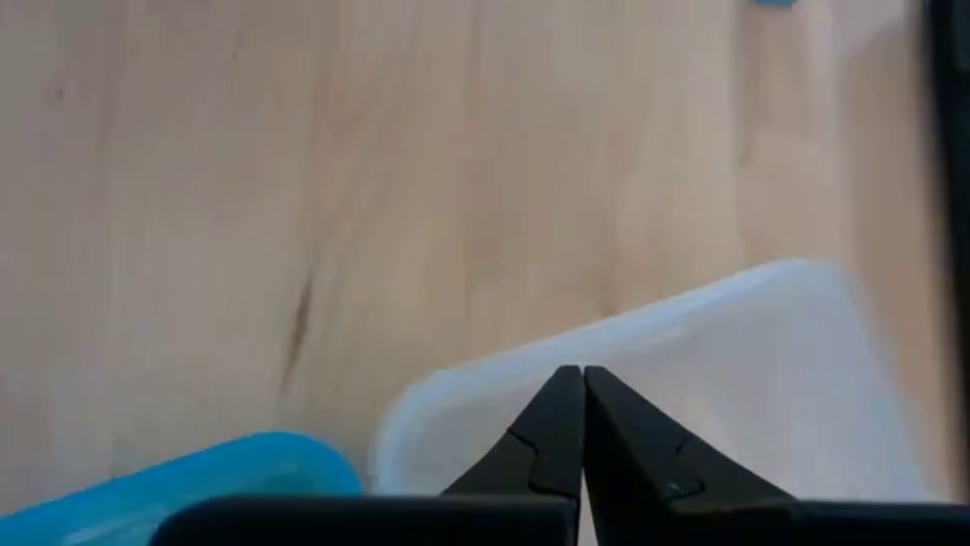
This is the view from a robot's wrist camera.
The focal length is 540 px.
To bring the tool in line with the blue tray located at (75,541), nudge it left.
